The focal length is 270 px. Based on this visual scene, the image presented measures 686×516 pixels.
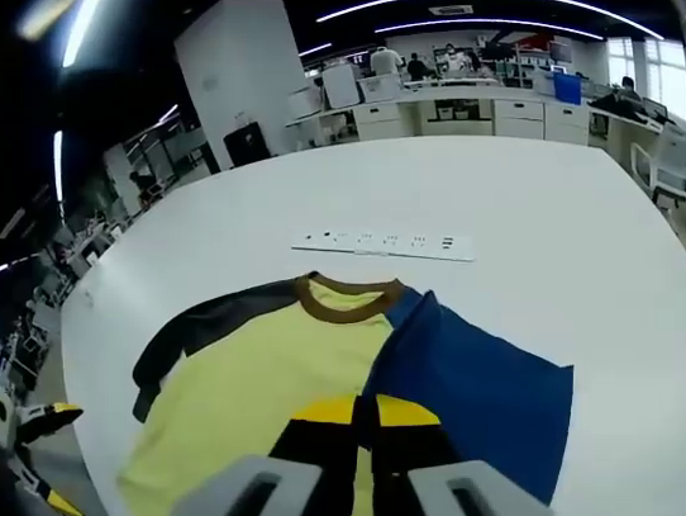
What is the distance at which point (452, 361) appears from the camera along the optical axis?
21.4 cm

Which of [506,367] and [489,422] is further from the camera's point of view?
[506,367]

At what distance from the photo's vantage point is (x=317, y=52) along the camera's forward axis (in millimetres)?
4647

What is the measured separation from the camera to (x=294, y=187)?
2.322 ft

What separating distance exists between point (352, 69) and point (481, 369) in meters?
2.368

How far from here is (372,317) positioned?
284 millimetres

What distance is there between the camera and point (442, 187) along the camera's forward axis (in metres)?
0.487

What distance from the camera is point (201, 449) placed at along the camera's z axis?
0.662 feet

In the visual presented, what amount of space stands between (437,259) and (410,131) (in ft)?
7.263

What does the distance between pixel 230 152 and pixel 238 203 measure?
2.099 metres

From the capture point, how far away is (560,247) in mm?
279

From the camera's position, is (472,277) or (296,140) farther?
(296,140)

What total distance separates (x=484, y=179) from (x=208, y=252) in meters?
0.617

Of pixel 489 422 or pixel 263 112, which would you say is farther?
pixel 263 112

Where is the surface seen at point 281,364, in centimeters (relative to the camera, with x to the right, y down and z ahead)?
(-6.8, 11.4, 26.7)

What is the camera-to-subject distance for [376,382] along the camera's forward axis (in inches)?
4.60

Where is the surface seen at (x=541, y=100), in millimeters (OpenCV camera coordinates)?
(1421, -1193, 1303)

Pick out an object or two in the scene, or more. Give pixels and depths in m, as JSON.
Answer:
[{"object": "blue sleeve", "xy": [480, 382], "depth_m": 0.188}]
